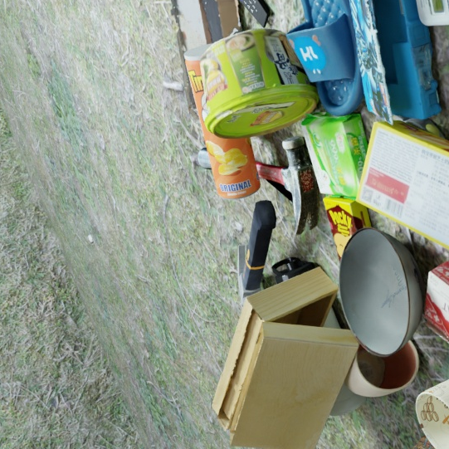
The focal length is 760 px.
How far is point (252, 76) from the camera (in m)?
0.90
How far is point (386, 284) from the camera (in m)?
0.88
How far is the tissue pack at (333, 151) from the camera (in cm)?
94.4
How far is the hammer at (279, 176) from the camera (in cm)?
116.2
